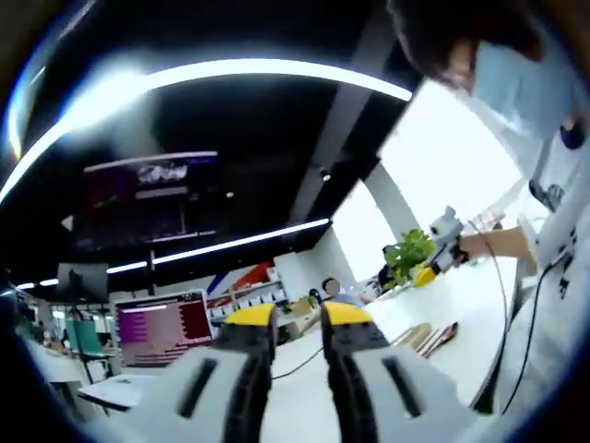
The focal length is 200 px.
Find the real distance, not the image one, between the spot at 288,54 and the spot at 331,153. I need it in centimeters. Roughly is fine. ~184 centimeters
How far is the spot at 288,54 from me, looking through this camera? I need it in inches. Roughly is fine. Around 53 inches.
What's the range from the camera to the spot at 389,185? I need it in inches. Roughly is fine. Somewhere near 121 inches.
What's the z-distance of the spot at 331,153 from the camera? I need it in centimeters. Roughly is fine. Close to 301 centimeters.
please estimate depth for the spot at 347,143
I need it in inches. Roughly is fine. That's 115 inches.
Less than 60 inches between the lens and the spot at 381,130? no
